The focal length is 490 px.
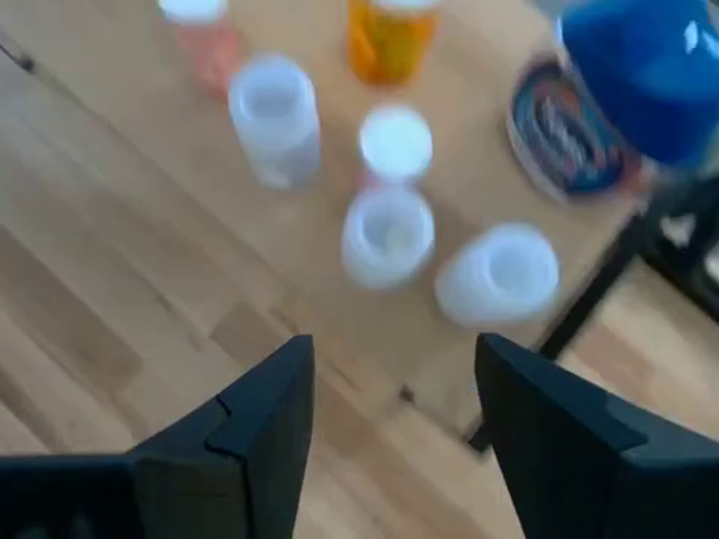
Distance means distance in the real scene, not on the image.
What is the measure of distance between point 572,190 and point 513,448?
162 mm

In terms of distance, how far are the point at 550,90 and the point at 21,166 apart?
14.96 inches

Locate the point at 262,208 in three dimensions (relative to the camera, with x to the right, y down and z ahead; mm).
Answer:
(-46, -29, 230)

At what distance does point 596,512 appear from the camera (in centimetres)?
6.3

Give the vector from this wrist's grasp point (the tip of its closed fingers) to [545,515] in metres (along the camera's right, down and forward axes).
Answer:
(0.020, 0.020, -0.033)

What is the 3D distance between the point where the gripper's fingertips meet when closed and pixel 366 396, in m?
0.27

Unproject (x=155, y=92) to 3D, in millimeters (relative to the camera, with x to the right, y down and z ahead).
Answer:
(-100, -86, 235)

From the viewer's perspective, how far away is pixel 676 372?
394 millimetres

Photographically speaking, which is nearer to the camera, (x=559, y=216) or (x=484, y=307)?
(x=484, y=307)

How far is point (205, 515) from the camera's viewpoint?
0.153 ft

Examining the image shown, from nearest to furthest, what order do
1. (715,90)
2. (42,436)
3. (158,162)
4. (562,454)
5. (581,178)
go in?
(562,454), (715,90), (581,178), (158,162), (42,436)

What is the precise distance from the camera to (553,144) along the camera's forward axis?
20.8 centimetres

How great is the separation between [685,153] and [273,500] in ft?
0.57

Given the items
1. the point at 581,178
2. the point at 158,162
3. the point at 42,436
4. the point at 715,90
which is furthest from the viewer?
the point at 42,436

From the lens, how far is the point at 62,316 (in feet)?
1.16

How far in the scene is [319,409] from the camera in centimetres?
36.1

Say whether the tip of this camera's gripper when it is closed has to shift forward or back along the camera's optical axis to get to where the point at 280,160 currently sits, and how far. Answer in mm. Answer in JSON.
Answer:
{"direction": "forward", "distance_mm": 85}

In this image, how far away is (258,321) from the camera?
0.37 meters

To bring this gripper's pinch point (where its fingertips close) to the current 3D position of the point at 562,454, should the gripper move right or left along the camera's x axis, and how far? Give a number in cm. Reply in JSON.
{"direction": "right", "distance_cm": 2.0}

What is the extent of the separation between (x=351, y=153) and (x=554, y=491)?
0.19 meters

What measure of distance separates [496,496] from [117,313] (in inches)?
12.39

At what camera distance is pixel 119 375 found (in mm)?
350

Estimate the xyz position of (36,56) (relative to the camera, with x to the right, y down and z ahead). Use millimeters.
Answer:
(-158, -104, 234)

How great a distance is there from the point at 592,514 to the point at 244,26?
25.3 cm

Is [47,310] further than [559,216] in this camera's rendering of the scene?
Yes

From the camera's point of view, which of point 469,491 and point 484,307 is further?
point 469,491

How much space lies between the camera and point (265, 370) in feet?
0.28
